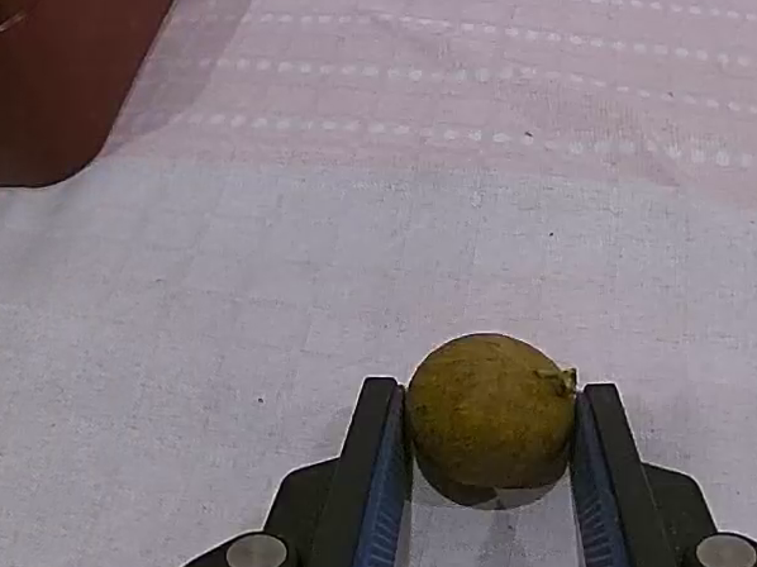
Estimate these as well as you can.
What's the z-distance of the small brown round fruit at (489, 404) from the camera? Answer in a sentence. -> From where the picture was taken, the small brown round fruit at (489, 404) is about 11.0 cm away.
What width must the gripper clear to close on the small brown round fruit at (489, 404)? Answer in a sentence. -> Edge to edge, the small brown round fruit at (489, 404) spans 2.5 cm.
